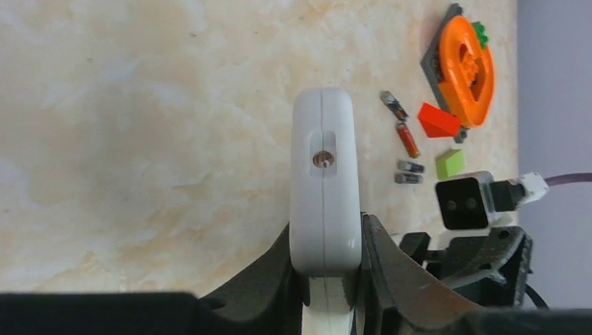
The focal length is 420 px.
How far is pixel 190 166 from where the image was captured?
0.845ft

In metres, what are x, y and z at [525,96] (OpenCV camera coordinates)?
(0.441, -0.136, 0.760)

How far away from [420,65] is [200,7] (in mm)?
280

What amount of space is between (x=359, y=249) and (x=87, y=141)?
17.2cm

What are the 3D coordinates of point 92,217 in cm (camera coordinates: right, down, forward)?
(-10.2, 2.5, 21.9)

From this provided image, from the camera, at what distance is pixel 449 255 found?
28.7 cm

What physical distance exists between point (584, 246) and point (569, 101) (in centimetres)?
26.1

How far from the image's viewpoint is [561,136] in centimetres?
71.2

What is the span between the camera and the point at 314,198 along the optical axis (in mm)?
99

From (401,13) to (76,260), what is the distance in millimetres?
375

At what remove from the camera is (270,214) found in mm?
301

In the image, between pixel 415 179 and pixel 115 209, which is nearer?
pixel 115 209

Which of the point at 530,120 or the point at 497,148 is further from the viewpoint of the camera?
the point at 530,120

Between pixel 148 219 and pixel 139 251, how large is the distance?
0.72 inches

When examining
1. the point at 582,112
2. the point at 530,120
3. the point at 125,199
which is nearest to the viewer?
the point at 125,199

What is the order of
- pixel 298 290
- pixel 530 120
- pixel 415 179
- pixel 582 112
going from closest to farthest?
pixel 298 290 → pixel 415 179 → pixel 582 112 → pixel 530 120

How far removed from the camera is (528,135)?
0.75 meters

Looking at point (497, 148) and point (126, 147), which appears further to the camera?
point (497, 148)

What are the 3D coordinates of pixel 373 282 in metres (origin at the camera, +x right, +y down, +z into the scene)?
(0.018, 0.027, 0.096)

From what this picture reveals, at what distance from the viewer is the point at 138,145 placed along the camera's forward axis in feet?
0.77

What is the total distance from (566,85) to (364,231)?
762 mm

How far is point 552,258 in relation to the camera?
2.341ft

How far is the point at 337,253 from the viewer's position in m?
0.10
